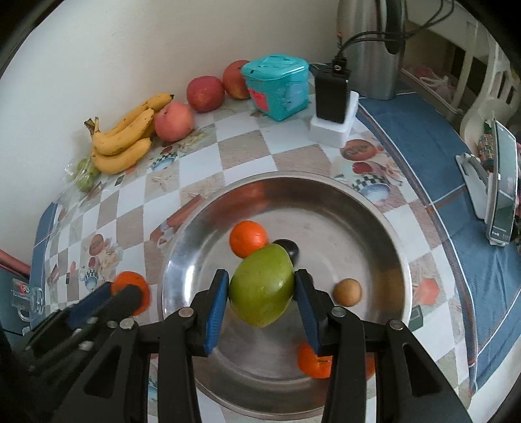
With two side-by-side cameras at this spot, which would have the smaller pixel offset between views: the small brown fruit at (347, 292) or the white block at (329, 131)? -> the white block
Which side, left or right, should the arm veer to deliberately nudge the tray at (374, 211)? -> right
Is a small rightward camera yaw a good way to centre the small brown fruit at (347, 292)? -> yes
In a camera coordinate system whose z axis points into the scene, would the white block at (329, 131) sit at a higher z than the orange at (314, 362)? -> yes
If you stood in front of the camera looking at it, would the tray at (374, 211) be on your left? -> yes
Would pushing the green mango toward the small brown fruit at (347, 292) send it rightward in this image? -> yes
